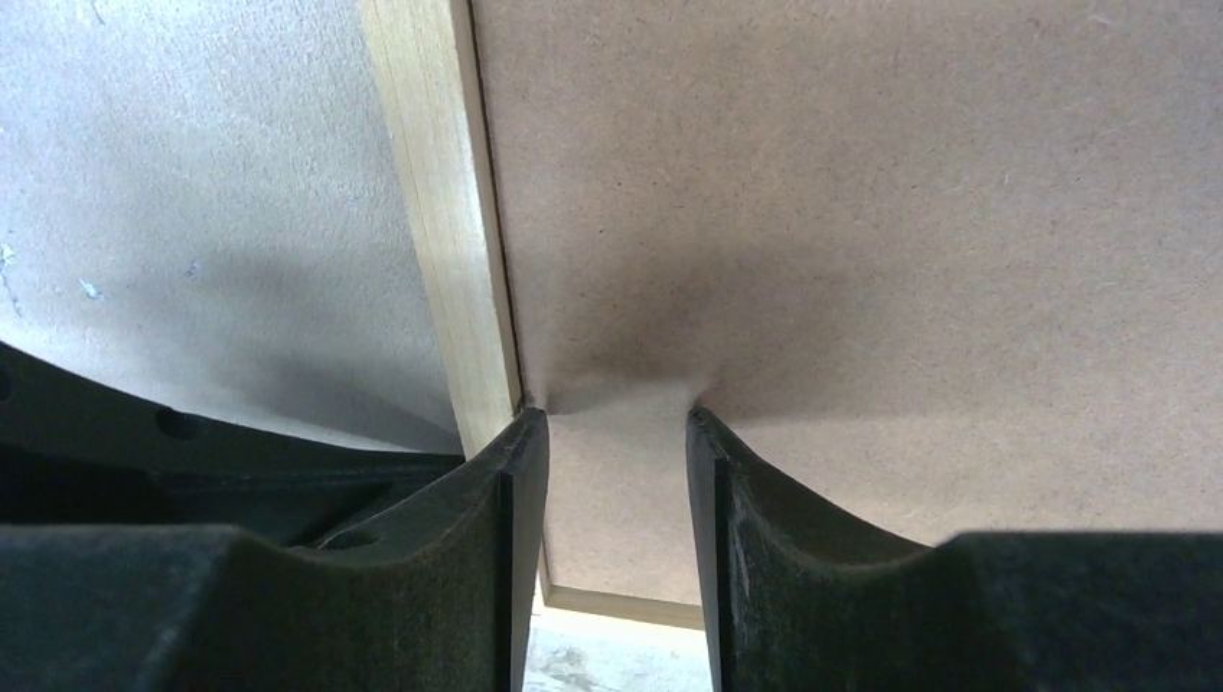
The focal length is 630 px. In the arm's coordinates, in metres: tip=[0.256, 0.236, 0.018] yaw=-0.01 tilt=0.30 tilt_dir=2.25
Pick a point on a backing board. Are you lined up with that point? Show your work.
Backing board: pixel (866, 188)
Where the gripper would land: (622, 399)
Gap right in the picture ≈ 0.044 m
Gap up in the picture ≈ 0.059 m
Picture right, in the arm's axes = (cos(yaw), sin(yaw)) = (cos(-0.01), sin(-0.01)) = (1.000, -0.010)
Picture up, in the arm's axes = (-sin(yaw), cos(yaw)) = (0.010, 1.000)
Move = gap right * picture right + gap up * picture up = 0.044 * (1.000, -0.010) + 0.059 * (0.010, 1.000) = (0.045, 0.059) m
New position = tip + move = (0.256, 0.236) + (0.045, 0.059) = (0.301, 0.295) m
Distance to move = sqrt(0.045^2 + 0.059^2) = 0.074 m
Lined up (within 0.02 m)? 0.074 >= 0.02, so no
